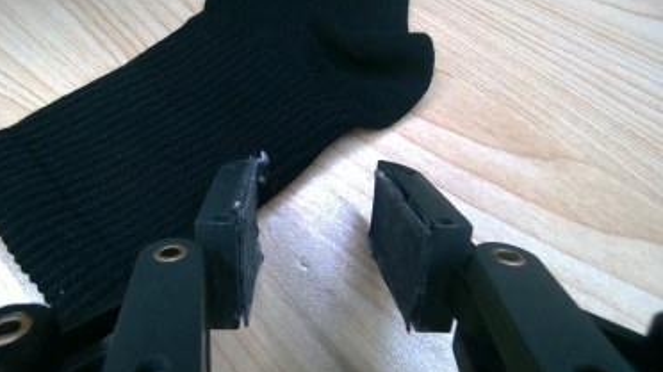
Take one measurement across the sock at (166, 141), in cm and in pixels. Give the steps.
Actual size: about 13.4 cm
Edge pixels: (9, 249), (349, 17)
Apparent size = sqrt((349 - 9)^2 + (249 - 17)^2) = 412 px
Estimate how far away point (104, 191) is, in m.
0.101
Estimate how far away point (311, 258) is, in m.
0.106
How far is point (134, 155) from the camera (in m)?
0.107
